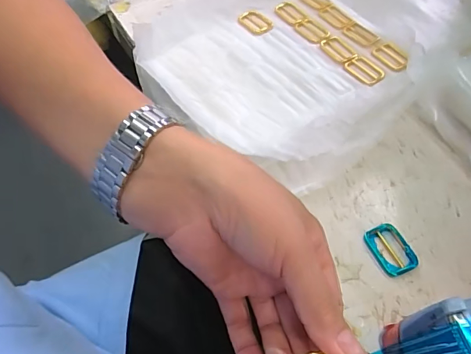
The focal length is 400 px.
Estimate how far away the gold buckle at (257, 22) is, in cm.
52.3
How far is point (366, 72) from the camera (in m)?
0.464
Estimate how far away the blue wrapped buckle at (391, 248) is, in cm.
34.2
